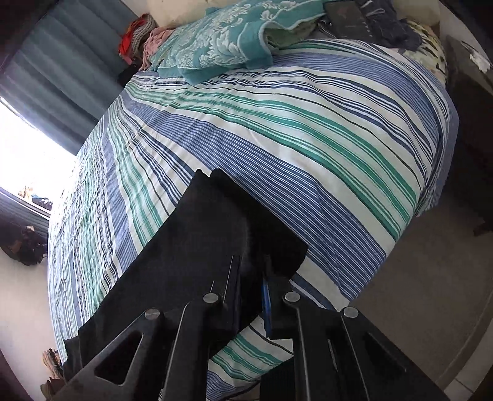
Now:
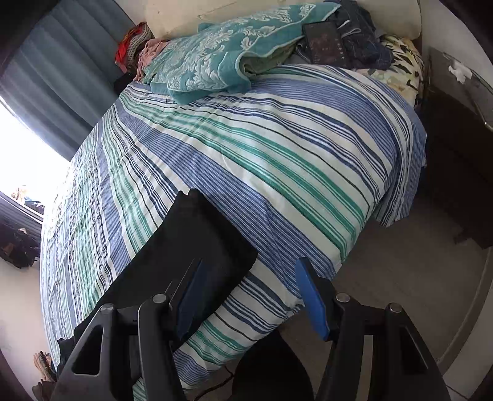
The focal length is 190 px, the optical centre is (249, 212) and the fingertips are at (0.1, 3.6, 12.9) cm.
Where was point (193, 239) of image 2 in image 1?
[219, 230]
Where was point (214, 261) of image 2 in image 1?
[250, 260]
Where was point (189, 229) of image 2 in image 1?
[214, 218]
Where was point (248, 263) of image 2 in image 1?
[295, 262]
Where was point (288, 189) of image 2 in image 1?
[340, 166]
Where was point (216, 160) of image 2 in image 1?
[242, 136]
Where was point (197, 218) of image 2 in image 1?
[221, 204]
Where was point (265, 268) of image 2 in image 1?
[315, 267]
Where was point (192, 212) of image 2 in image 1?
[214, 196]
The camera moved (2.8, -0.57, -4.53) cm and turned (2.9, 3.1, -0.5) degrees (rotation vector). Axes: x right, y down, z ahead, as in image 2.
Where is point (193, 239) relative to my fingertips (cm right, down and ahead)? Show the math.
In image 1: (219, 230)
Lens distortion: too large to triangulate
Depth ≈ 20.1 cm
Right of the camera ≈ -6.1 cm
Down from the camera ≈ 3.0 cm
Offset = (right, down, depth) − fingertips = (-6.1, 3.0, 20.1) − (0.1, 3.6, 12.9) = (-6.2, -0.6, 7.2) cm
Between the fingers? no
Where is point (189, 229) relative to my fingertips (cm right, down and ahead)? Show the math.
In image 1: (214, 218)
Lens distortion: too large to triangulate
Depth ≈ 20.8 cm
Right of the camera ≈ -6.7 cm
Down from the camera ≈ 2.0 cm
Offset = (right, down, depth) − fingertips = (-6.7, 2.0, 20.8) − (0.1, 3.6, 12.9) = (-6.8, -1.6, 7.9) cm
Between the fingers? no
